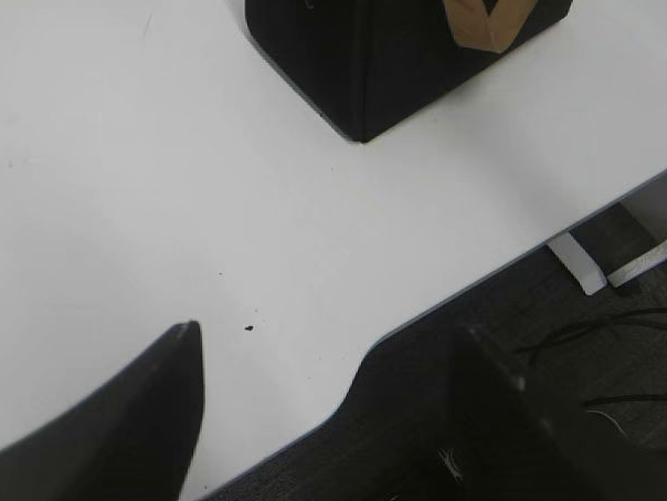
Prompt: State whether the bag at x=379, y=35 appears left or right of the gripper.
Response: Right, I think.

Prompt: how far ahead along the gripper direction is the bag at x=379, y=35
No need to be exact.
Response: 26 centimeters or so.

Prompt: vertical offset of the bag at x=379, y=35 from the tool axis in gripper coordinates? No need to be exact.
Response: Go 6 centimeters up.

